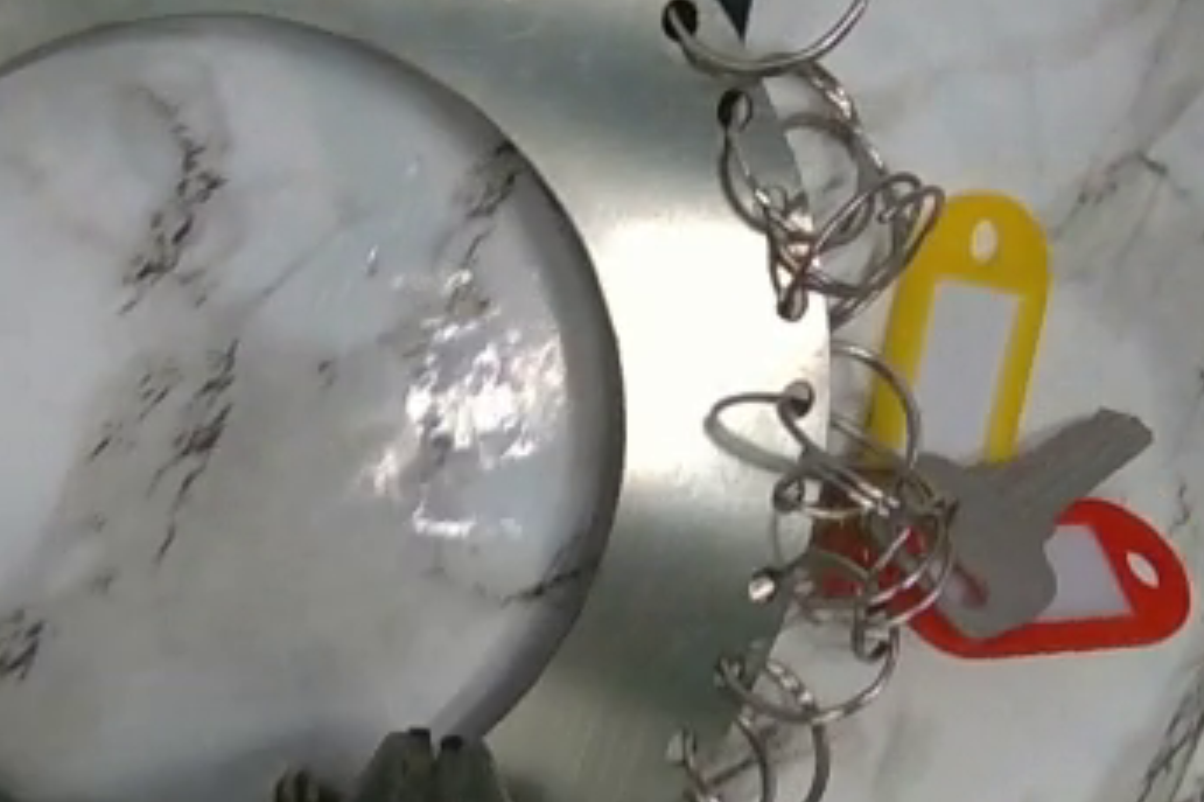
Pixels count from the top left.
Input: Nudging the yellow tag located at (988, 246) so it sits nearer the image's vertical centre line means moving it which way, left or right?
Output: left
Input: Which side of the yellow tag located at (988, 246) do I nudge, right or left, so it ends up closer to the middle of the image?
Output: right
